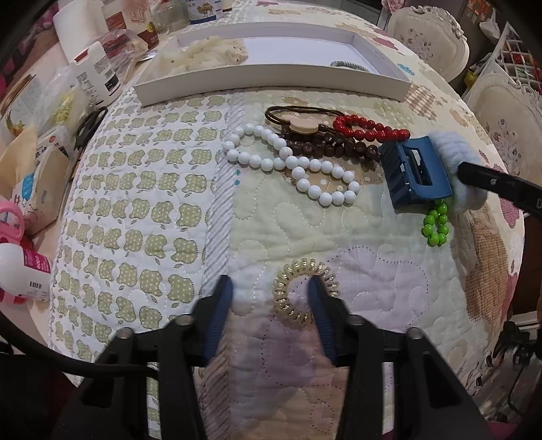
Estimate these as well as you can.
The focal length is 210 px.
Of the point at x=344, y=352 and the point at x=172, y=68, the point at x=344, y=352 is higher.
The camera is 130 mm above the table.
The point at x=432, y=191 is 24 mm above the table.
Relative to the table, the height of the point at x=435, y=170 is 28 mm.
